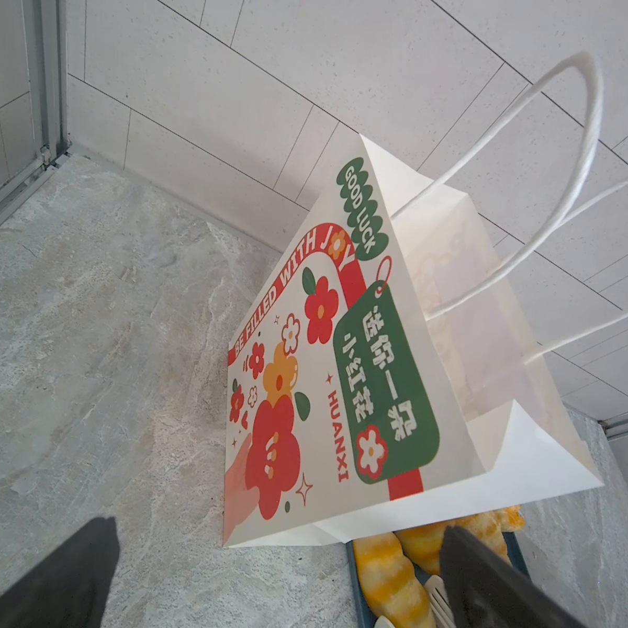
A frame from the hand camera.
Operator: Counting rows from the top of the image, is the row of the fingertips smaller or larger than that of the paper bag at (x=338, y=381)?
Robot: Larger
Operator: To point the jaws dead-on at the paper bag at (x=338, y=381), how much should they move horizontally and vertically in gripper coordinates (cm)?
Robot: 3.7 cm right / 3.1 cm down
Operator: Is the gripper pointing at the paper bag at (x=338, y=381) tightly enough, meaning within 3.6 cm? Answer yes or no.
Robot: No
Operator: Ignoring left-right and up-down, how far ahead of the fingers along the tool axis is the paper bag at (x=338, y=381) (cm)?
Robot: 11.5 cm
